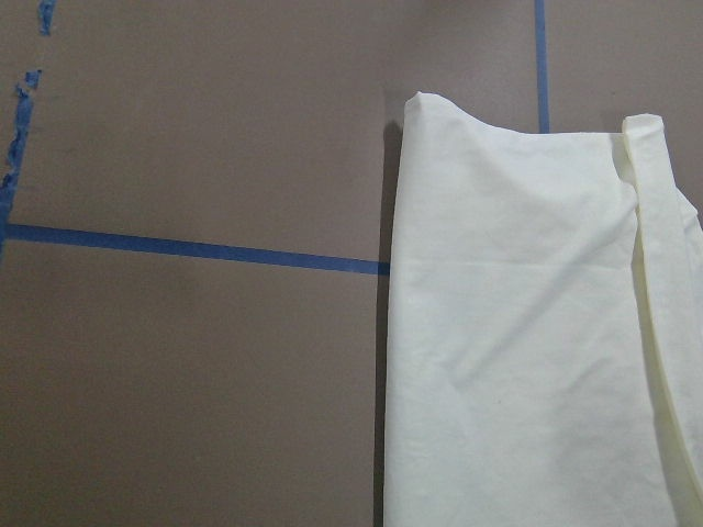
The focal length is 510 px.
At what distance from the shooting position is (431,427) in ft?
1.175

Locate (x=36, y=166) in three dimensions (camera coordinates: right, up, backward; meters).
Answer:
(-0.210, 0.067, -0.339)

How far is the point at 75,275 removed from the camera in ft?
1.086

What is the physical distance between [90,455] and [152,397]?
4.7cm

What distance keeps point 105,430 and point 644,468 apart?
38.7cm

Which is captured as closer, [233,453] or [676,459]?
[233,453]

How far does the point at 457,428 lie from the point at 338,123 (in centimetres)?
24.4

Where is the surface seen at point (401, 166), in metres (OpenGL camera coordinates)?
(0.038, 0.078, -0.395)

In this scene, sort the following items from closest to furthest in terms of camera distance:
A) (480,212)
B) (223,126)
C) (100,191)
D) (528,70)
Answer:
(100,191), (223,126), (480,212), (528,70)

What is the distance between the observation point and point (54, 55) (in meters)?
0.357

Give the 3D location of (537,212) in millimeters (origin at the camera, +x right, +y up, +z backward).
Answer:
(151, 44, -417)

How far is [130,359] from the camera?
32.8 cm

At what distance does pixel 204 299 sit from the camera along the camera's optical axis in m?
0.346

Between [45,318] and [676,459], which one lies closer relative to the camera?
[45,318]

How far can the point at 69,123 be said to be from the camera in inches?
13.77

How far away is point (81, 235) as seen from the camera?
13.25 inches

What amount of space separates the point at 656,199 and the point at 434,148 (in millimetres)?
210

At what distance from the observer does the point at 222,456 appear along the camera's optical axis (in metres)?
0.329

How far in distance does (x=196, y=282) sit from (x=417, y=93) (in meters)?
0.216

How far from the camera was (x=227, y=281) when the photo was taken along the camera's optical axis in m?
0.352

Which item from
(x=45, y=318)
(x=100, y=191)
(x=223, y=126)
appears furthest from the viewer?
(x=223, y=126)

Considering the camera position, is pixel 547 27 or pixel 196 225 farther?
pixel 547 27

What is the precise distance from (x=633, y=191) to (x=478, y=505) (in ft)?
0.969
